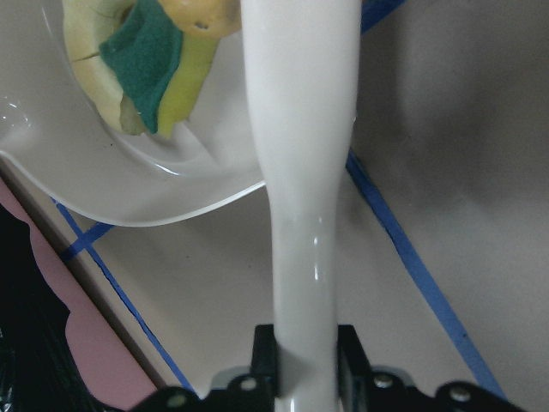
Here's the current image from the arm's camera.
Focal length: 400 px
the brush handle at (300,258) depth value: 5.5 in
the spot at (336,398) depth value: 5.7 in
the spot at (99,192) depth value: 8.8 in
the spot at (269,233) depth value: 9.8 in
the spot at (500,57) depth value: 6.5 in
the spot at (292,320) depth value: 5.6 in
